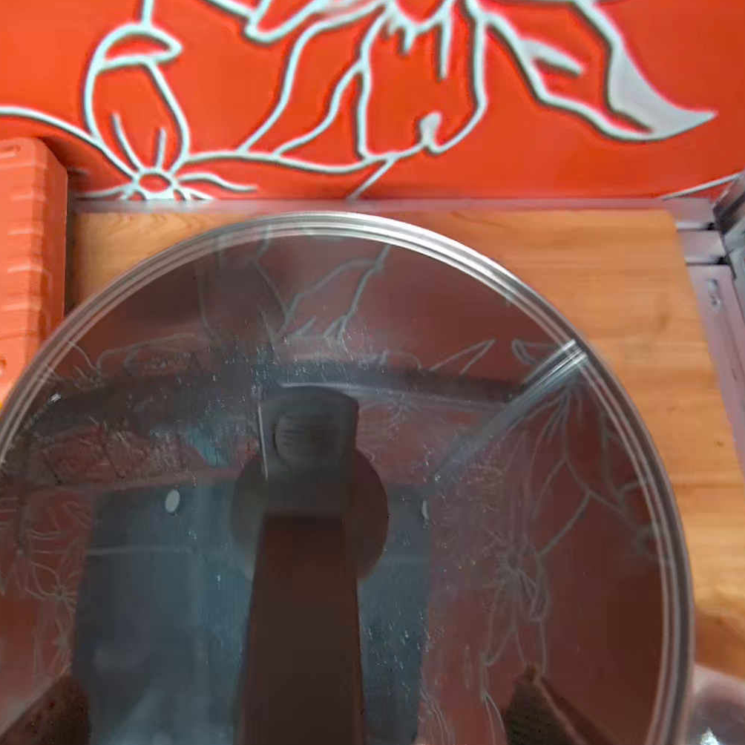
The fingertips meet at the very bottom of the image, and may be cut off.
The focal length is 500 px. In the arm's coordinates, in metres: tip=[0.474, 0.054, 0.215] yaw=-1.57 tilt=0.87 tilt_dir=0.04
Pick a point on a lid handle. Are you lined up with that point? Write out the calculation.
Lid handle: at (298, 601)
Where the gripper would land, going straight down: (309, 689)
Error right in the image ≈ -0.003 m
Error up in the image ≈ 0.020 m
Image right, in the arm's axes = (cos(yaw), sin(yaw)) = (cos(-1.57), sin(-1.57)) = (0.001, -1.000)
Image up, in the arm's axes = (-sin(yaw), cos(yaw)) = (1.000, 0.001)
Move = error right × image right + error up × image up = -0.003 × (0.001, -1.000) + 0.020 × (1.000, 0.001) = (0.020, 0.003) m
New position = tip + move = (0.474, 0.054) + (0.020, 0.003) = (0.494, 0.057) m
Distance to move = √(0.020² + 0.003²) = 0.02022 m
Lined up (within 0.02 m)? 0.02022 ≥ 0.02, so no
